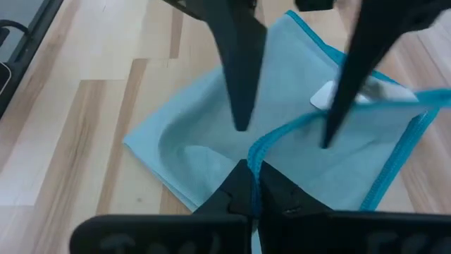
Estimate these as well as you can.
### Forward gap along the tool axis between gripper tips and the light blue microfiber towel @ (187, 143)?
The light blue microfiber towel @ (187, 143): 6.9 centimetres.

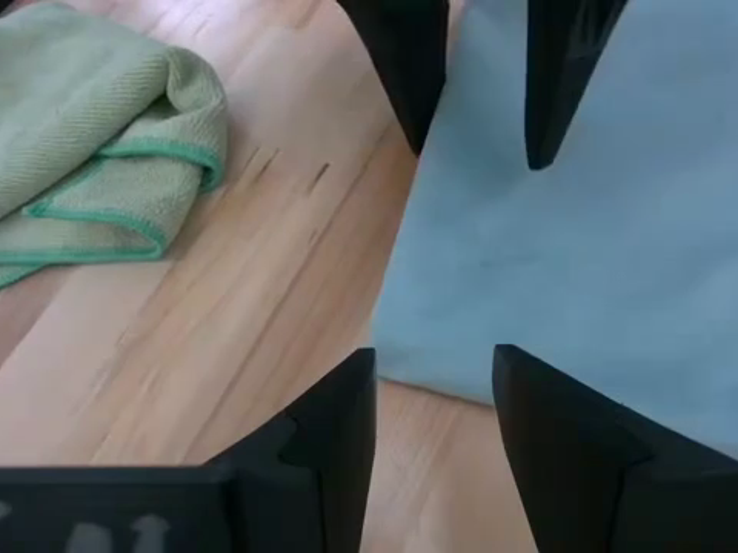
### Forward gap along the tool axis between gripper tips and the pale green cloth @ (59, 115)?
The pale green cloth @ (59, 115): 13.0 centimetres.

